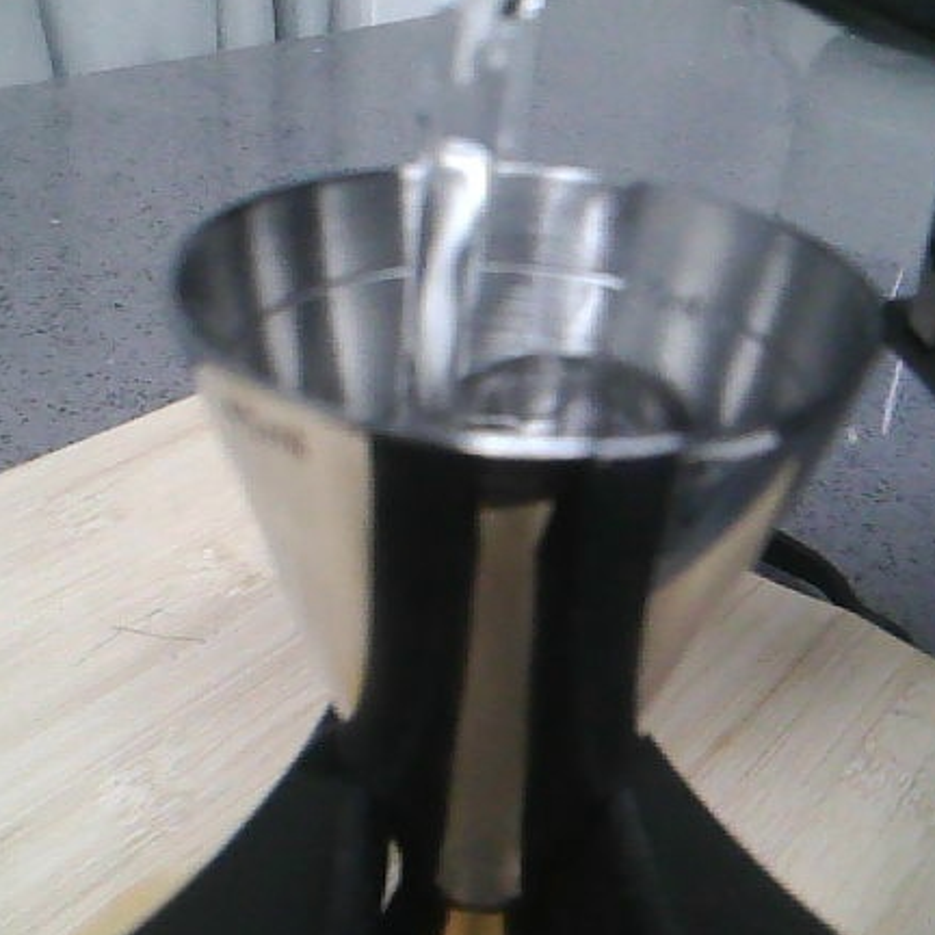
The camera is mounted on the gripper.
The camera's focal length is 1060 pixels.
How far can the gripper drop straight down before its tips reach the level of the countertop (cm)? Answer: 9.7 cm
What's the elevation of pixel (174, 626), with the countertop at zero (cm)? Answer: 1.8 cm
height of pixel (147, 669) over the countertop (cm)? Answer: 1.8 cm
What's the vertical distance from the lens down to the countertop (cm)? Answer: 19.1 cm
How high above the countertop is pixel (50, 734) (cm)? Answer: 1.8 cm
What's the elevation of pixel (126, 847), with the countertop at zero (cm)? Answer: 1.8 cm
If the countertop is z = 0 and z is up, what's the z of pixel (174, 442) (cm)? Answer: 1.8 cm
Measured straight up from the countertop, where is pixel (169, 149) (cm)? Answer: 0.0 cm
